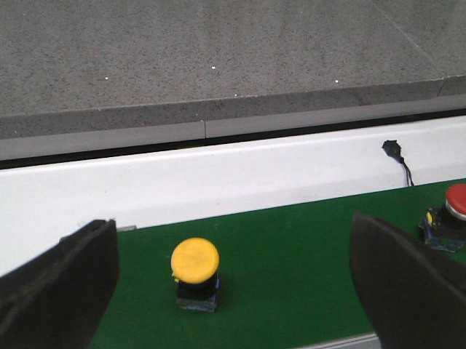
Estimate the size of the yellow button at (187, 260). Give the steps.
Real size ≈ 3.8 cm
Endpoints: (171, 260), (218, 260)
Size in the image = 218 - 171 = 47 px
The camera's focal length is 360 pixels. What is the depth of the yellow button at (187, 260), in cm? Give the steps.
Depth = focal length × real size / size in the image = 360 × 3.8 / 47 = 29.1 cm
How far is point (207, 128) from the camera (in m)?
0.559
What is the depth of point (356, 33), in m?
0.644
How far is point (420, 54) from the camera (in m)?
0.598
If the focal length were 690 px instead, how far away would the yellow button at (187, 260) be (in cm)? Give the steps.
Depth = focal length × real size / size in the image = 690 × 3.8 / 47 = 55.8 cm
